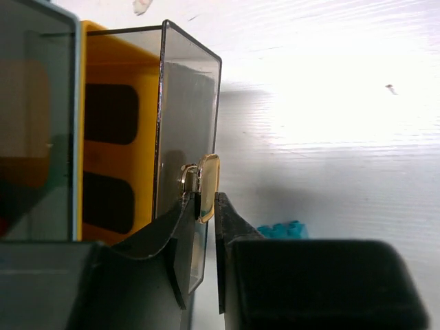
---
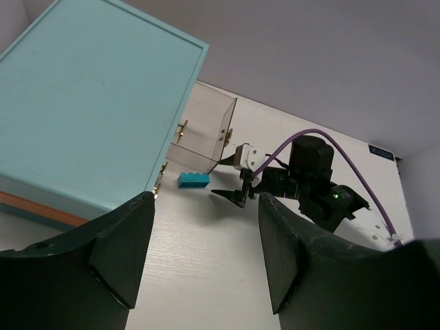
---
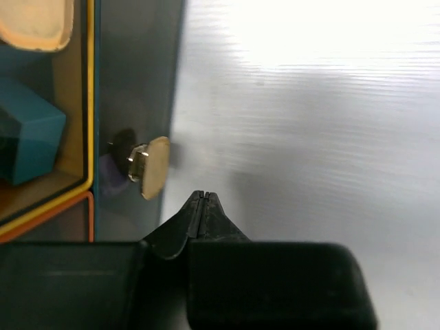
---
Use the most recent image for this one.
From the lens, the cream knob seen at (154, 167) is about 0.166 m away.
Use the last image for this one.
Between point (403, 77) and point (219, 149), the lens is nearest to point (403, 77).
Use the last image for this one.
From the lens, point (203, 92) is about 0.187 m away.
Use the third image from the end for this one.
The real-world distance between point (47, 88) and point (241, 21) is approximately 0.197 m.
